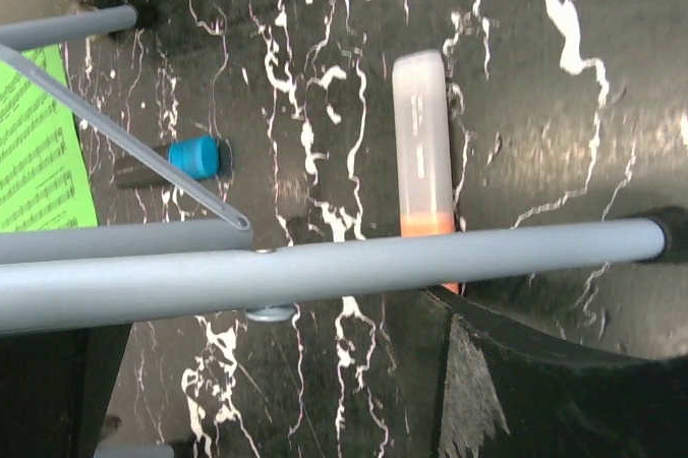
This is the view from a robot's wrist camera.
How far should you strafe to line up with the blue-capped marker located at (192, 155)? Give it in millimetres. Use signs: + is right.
-47
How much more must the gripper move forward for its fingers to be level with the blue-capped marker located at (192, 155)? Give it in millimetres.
128
